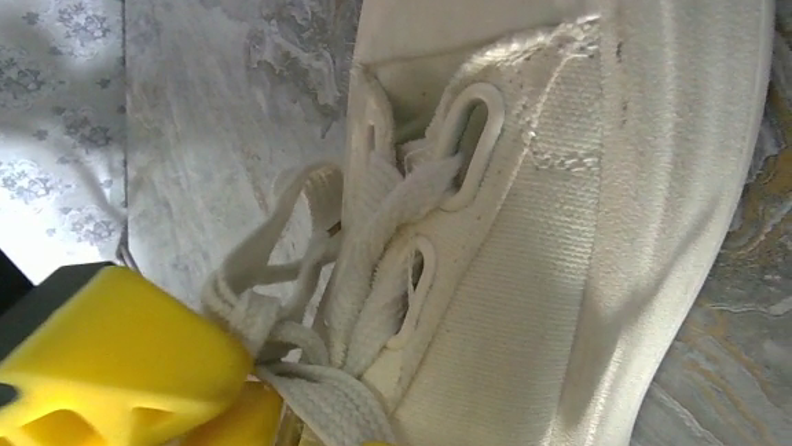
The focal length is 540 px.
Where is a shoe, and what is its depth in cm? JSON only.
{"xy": [558, 97], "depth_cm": 8.9}
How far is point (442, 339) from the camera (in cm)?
10.4
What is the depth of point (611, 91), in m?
0.09
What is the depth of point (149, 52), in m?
0.47
